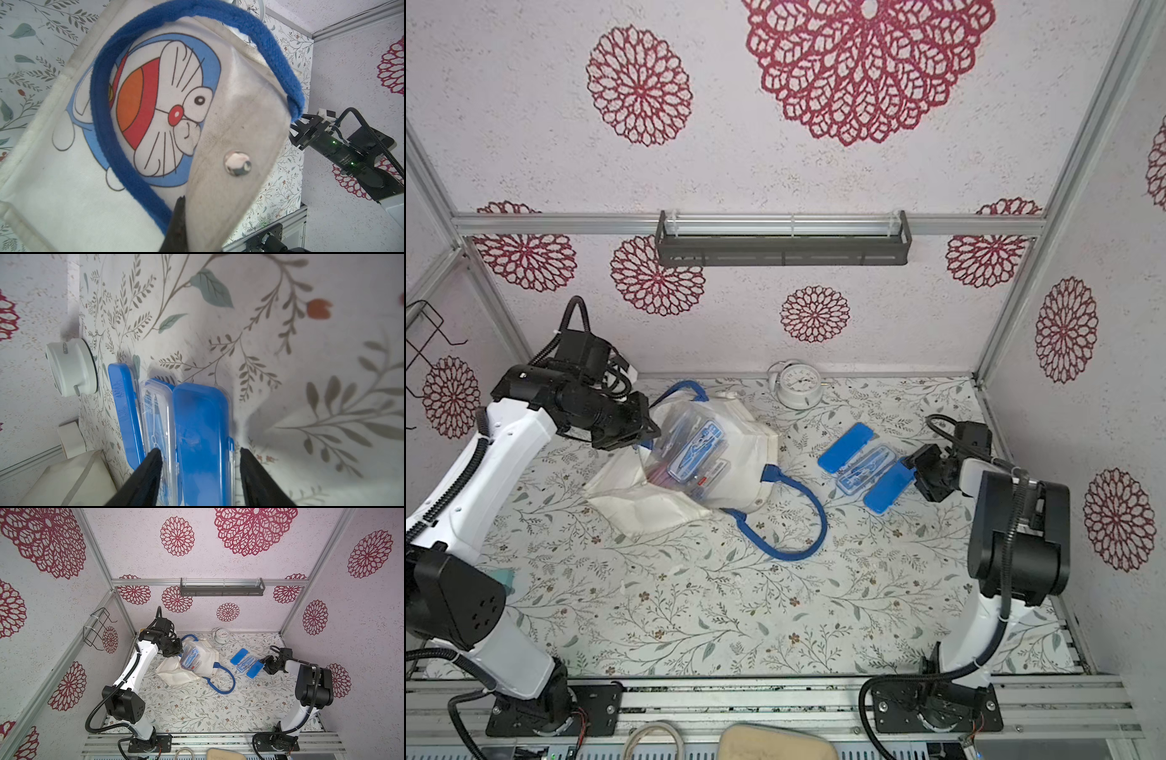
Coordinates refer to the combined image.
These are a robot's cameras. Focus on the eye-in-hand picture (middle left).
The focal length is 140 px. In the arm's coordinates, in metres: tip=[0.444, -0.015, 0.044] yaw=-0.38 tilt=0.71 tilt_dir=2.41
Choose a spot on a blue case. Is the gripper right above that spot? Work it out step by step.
Blue case: at (201, 415)
Going straight down, the gripper lands at: (211, 448)
Error right in the image ≈ -0.009 m
Error up in the image ≈ 0.022 m
Image right, in the arm's axes = (cos(yaw), sin(yaw)) = (cos(-0.38), sin(-0.38)) = (0.929, -0.371)
Image up, in the arm's axes = (-sin(yaw), cos(yaw)) = (0.371, 0.929)
Move = error right · image right + error up · image up = -0.009 · (0.929, -0.371) + 0.022 · (0.371, 0.929) = (0.000, 0.024) m
Target = tip + move = (0.444, -0.015) + (0.000, 0.024) = (0.444, 0.009) m
Length of the move = √(0.000² + 0.024²) = 0.024 m
Lined up (within 0.02 m)? 0.024 ≥ 0.02, so no
